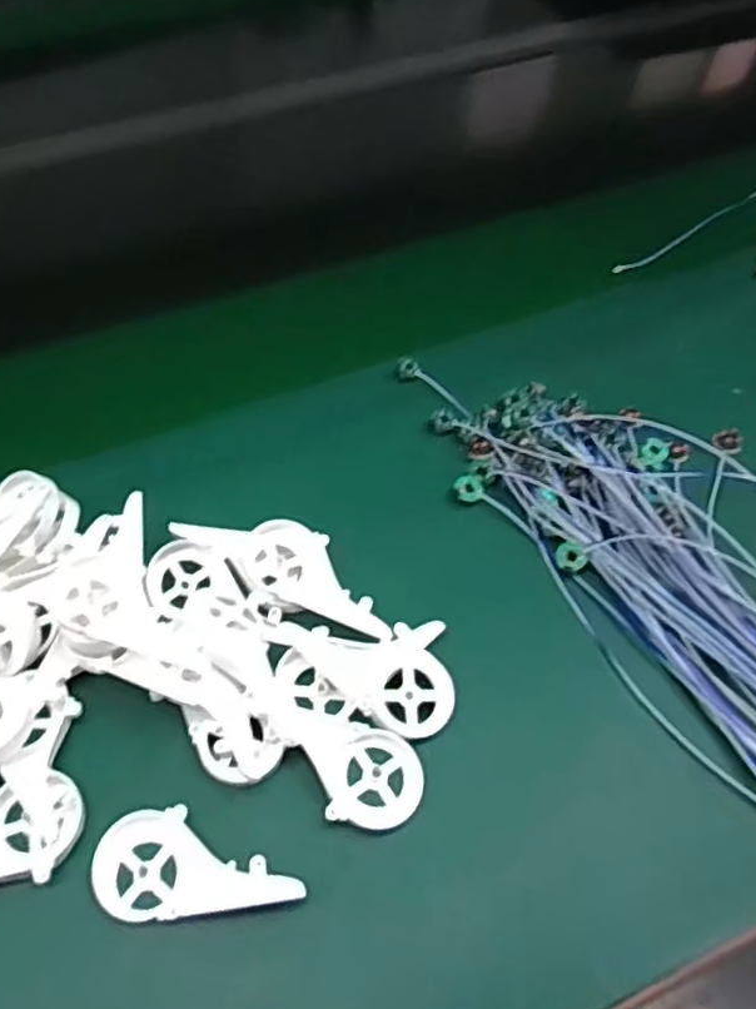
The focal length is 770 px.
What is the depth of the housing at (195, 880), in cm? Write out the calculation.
Edge pixels: (101, 909), (300, 880)
Real size: about 9.1 cm
Size in the image = sqrt((300 - 101)^2 + (909 - 880)^2) = 201 px
Depth = focal length * real size / size in the image = 770 * 9.1 / 201 = 34.9 cm
